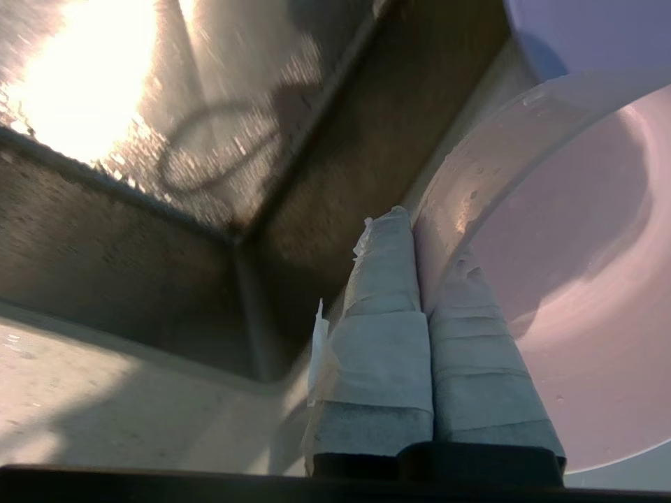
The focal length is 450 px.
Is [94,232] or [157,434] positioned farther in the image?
[94,232]

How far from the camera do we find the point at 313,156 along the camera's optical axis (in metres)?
0.424

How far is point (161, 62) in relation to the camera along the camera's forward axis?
39.6 cm

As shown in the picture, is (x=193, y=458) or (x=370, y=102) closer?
(x=193, y=458)

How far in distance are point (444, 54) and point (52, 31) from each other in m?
0.307

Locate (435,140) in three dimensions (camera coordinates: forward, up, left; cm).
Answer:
(26.3, 6.6, -5.9)

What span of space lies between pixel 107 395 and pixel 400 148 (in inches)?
8.79

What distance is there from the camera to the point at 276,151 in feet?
1.451

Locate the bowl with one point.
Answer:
(633, 265)

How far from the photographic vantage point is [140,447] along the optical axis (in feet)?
0.868

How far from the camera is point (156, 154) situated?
1.365 ft

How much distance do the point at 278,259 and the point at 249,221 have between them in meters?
0.082

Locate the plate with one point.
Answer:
[619,28]

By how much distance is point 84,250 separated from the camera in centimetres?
31.6

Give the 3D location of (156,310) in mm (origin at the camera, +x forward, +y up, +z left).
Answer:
(301, -38, 115)

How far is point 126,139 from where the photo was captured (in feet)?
1.333

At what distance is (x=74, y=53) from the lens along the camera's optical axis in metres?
0.379

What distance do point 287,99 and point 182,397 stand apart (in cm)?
28.5
